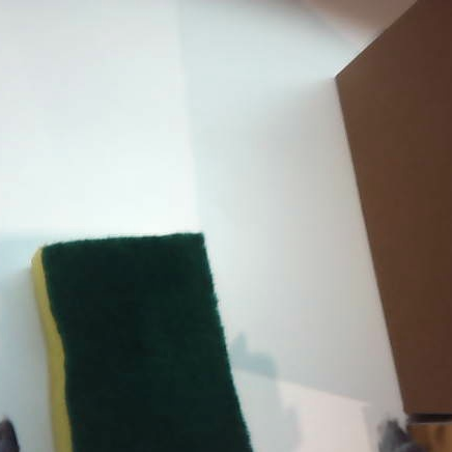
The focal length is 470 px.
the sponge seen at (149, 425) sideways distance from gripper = 1.0 inches left
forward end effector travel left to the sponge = 2.2 inches
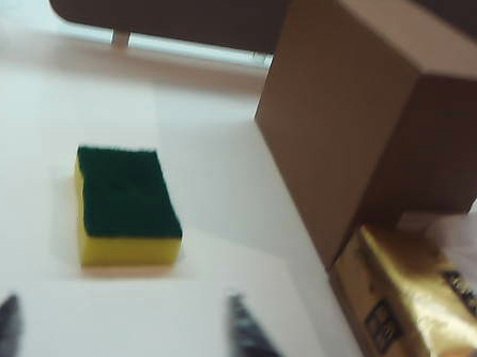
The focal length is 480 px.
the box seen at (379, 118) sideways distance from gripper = 5.9 inches right
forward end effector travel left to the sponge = 7.7 inches
